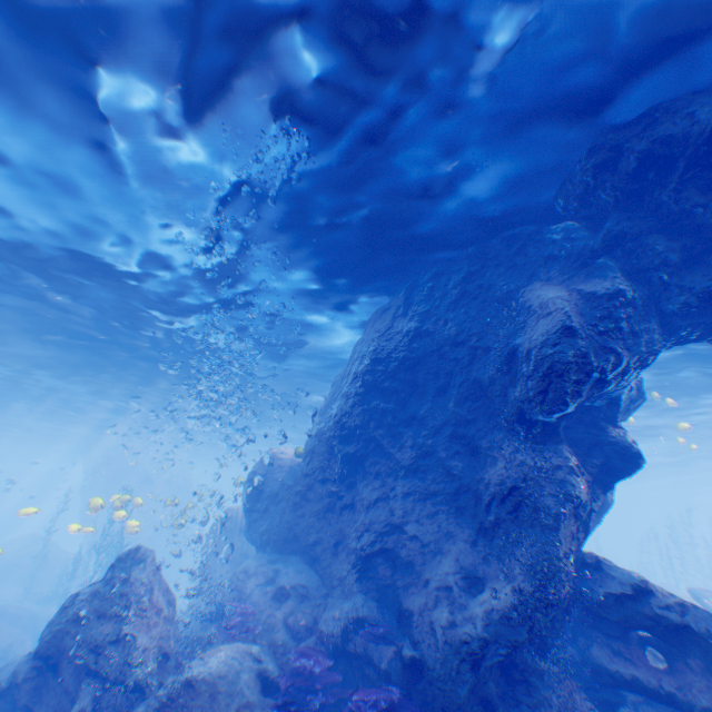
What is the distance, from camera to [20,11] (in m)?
5.35

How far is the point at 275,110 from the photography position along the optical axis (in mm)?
6516

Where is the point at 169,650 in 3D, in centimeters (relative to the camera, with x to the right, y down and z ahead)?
(-442, 697, 844)

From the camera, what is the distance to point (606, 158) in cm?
676

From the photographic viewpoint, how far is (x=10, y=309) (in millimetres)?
13453

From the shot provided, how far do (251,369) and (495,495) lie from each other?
13.5 m

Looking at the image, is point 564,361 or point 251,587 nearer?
point 564,361

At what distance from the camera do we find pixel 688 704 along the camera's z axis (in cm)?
599

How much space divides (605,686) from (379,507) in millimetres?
5652

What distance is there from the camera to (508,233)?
29.6ft

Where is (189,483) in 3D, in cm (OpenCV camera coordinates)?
(-1875, 1436, 4012)

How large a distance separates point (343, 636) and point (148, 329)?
503 inches

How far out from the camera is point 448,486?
29.4 ft

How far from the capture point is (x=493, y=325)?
8.87 metres

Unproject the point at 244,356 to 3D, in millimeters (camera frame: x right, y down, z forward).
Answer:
(-5216, 26, 16609)

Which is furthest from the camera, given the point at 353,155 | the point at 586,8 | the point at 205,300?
the point at 205,300

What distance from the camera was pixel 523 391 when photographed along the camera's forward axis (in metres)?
7.47

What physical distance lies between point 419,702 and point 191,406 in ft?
72.3

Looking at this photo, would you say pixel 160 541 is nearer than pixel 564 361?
No

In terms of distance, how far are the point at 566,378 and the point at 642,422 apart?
23.5 meters

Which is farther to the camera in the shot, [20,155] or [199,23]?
[20,155]

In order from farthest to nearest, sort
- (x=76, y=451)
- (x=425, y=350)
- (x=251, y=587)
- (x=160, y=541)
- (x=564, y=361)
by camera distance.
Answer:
(x=76, y=451), (x=160, y=541), (x=251, y=587), (x=425, y=350), (x=564, y=361)

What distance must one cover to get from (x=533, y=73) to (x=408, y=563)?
10.2m
